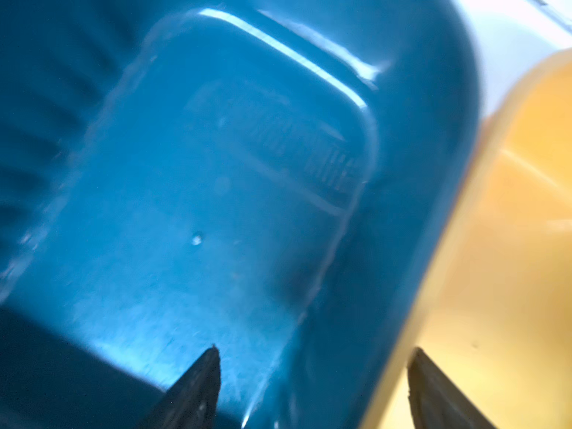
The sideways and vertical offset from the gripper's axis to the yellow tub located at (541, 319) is 14.4 cm to the right and 3.6 cm down.
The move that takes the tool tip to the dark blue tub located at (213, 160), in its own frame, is 5.2 cm to the left, 5.3 cm up and 7.1 cm forward.
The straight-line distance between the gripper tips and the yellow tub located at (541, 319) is 15.7 cm.
